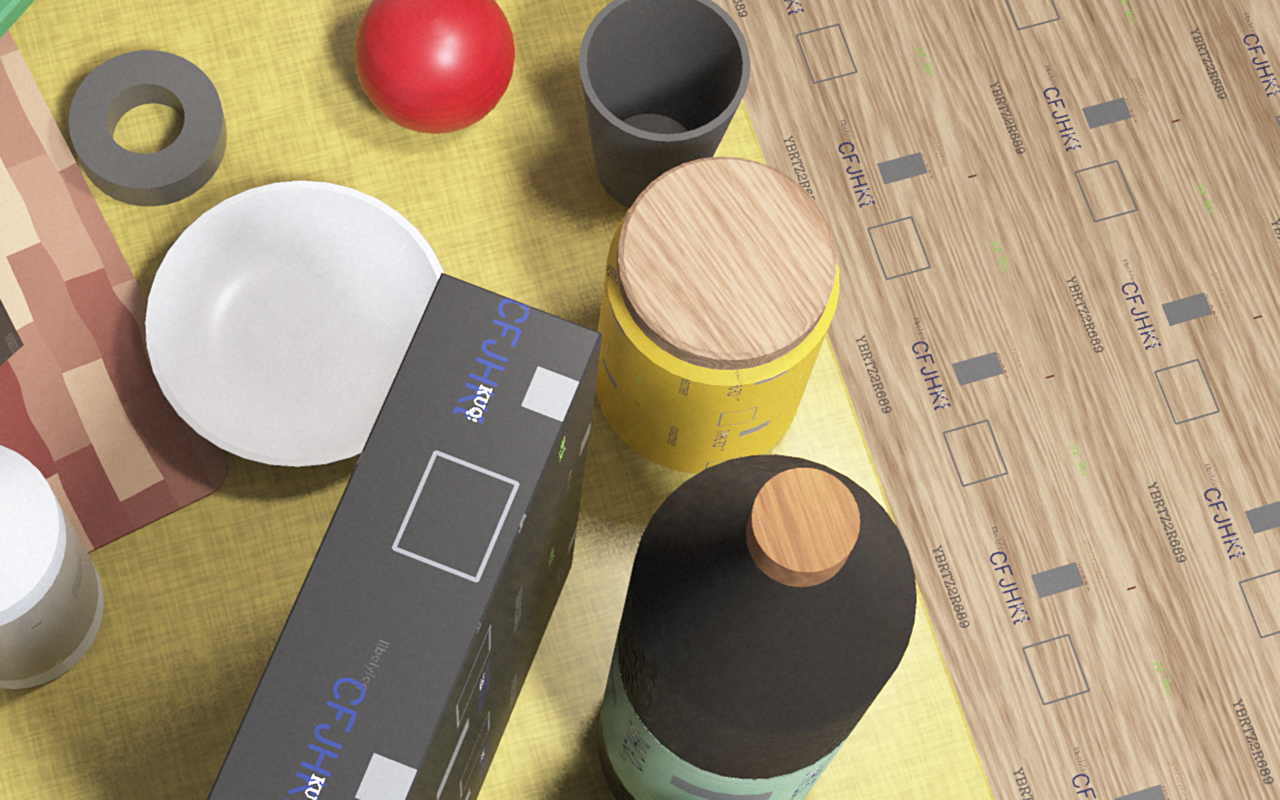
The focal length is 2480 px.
The distance between the lens and the ball seen at (434, 61) is nine hundred ninety-seven millimetres.
Checking point (704, 554) against the cup seen at (659, 87), the farther from the camera turns out to be the cup seen at (659, 87).
Between the bowl seen at (288, 319) and point (721, 778), the object deeper in the scene is the bowl seen at (288, 319).
The range from the camera to point (319, 383) is one thousand eight millimetres.
The distance between the lens and point (181, 504) is nine hundred ninety-two millimetres.
The ball seen at (434, 61) and point (721, 778) sit about three hundred thirty-five millimetres from each other.
Comparing point (291, 302) with point (1172, 399), the object at greater depth is point (1172, 399).
